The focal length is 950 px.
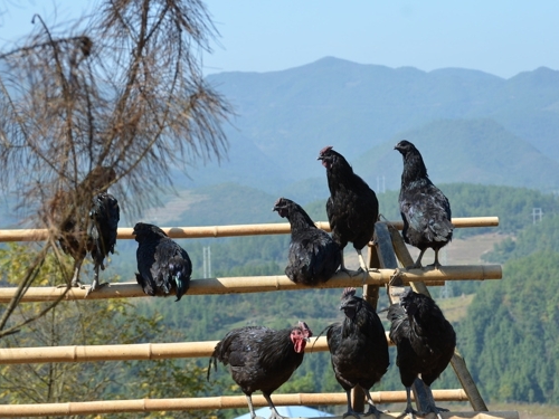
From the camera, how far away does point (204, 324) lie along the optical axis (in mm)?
60254

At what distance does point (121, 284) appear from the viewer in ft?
17.9

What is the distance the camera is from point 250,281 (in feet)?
17.7

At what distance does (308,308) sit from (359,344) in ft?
232

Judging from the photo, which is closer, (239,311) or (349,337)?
(349,337)

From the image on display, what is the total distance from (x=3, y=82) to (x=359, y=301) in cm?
259

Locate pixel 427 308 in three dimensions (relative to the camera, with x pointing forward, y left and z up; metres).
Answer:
(5.03, -0.78, -0.53)

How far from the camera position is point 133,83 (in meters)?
3.47

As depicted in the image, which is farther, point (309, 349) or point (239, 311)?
point (239, 311)

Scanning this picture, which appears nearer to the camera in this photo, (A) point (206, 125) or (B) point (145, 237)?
(A) point (206, 125)

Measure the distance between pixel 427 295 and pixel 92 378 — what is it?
10736mm

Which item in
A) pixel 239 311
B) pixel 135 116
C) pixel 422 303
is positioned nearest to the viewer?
pixel 135 116

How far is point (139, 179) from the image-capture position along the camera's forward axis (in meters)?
3.54

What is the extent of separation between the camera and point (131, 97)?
3447 mm

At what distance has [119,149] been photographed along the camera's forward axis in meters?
3.39

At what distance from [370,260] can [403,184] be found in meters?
0.59

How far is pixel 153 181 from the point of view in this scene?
11.8ft

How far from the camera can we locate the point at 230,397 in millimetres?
6782

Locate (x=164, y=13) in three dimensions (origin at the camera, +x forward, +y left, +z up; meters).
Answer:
(3.59, 0.43, 0.74)

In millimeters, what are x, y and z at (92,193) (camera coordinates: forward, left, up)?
(3304, 646, 54)

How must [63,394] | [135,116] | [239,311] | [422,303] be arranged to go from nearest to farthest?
[135,116] < [422,303] < [63,394] < [239,311]

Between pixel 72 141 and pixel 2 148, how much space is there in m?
0.25

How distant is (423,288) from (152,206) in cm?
292
